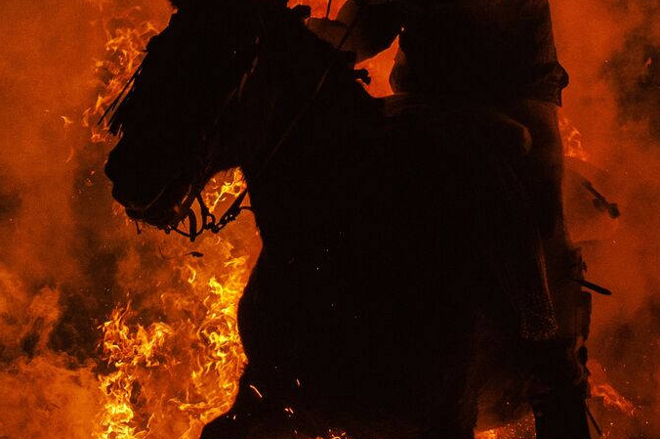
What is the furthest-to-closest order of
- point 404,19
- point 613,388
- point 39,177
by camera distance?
point 39,177 > point 613,388 > point 404,19

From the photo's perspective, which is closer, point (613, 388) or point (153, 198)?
point (153, 198)

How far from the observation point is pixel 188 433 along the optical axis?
7.25 metres

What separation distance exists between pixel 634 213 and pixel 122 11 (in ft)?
16.5

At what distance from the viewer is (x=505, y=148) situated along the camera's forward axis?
13.8 feet

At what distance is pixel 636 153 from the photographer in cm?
816

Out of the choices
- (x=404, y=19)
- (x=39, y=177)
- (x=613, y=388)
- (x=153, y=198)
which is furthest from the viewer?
(x=39, y=177)

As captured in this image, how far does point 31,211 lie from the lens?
9.15 m

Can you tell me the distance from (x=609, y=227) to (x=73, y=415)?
13.5ft

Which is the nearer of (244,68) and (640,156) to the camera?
(244,68)

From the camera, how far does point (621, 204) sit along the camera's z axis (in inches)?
307

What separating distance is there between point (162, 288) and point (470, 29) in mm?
5647

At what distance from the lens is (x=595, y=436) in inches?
265

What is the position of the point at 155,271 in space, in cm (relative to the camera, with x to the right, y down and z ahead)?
(-171, 52, 958)

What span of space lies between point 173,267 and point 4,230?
1542 millimetres

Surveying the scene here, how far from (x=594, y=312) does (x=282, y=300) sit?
4.00 m

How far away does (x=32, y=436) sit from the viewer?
703cm

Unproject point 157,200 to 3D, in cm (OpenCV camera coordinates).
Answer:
(-61, -7, 346)

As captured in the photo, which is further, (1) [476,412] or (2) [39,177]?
(2) [39,177]

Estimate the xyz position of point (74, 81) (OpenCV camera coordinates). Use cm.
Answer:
(-234, -127, 905)

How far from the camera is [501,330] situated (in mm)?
4162

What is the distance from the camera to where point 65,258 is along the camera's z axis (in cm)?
925

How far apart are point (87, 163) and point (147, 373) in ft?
8.63
